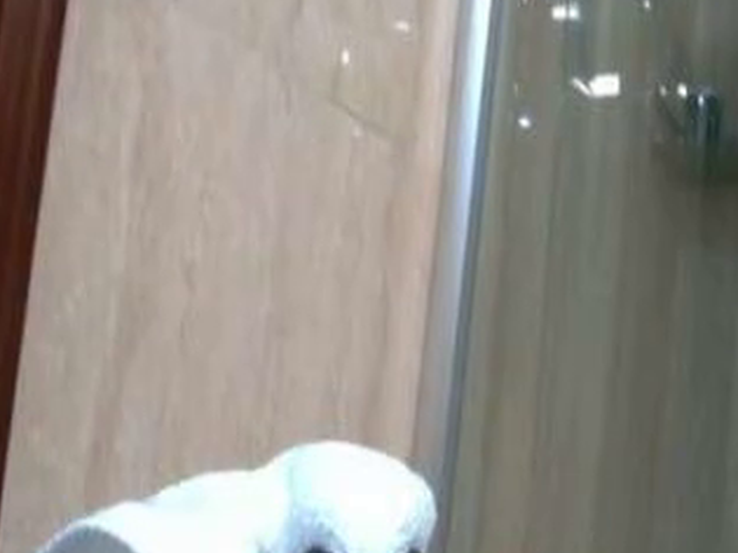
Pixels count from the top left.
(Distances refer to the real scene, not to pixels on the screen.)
straight-line distance pixel column 612, row 85 to pixel column 631, row 12: 6.5 centimeters
pixel column 661, row 230 distance to camera: 80.3 centimeters
pixel column 615, row 345 range from camera: 80.7 centimeters
